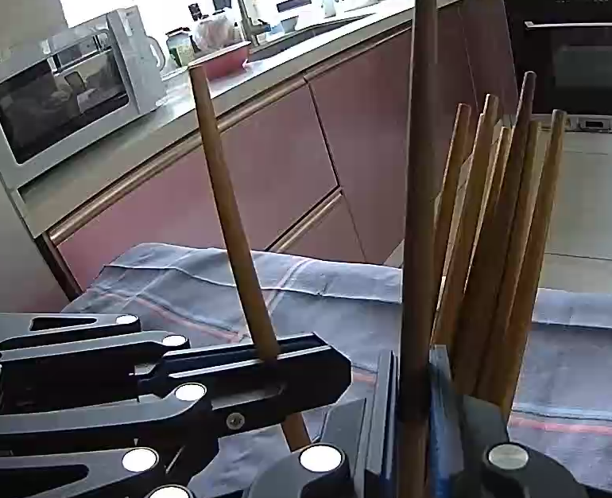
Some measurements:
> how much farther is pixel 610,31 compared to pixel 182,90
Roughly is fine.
53 cm
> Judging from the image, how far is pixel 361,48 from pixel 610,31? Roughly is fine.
128 cm
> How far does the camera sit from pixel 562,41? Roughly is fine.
188 cm
